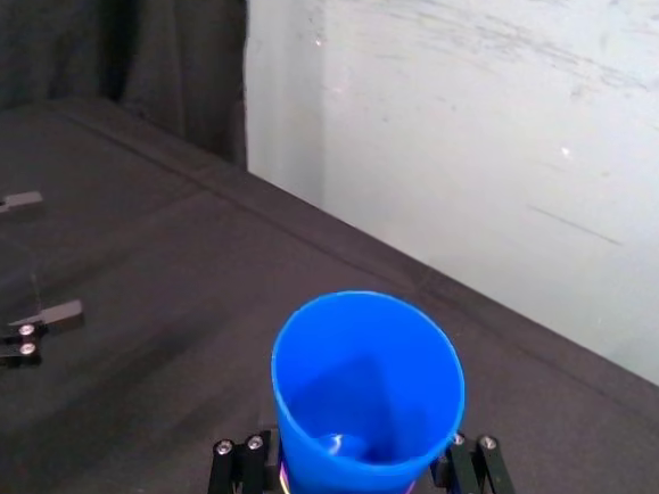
Of pixel (97, 169) and pixel (209, 283), nearest the camera position is pixel (209, 283).
Pixel (612, 75) lies at roughly 49.6 centimeters from the camera.
The camera sees pixel (89, 200) at a depth of 47.2 centimeters.
Measured point to point, pixel (650, 183) and pixel (97, 169) are 63.9 centimeters apart.
The distance of pixel (570, 23) from pixel (612, 75) is about 7.3 centimeters.
The distance between the lens and pixel (649, 200) is 52.7 centimeters.
The vector from pixel (209, 283) to pixel (649, 200) has a length of 50.5 centimeters.
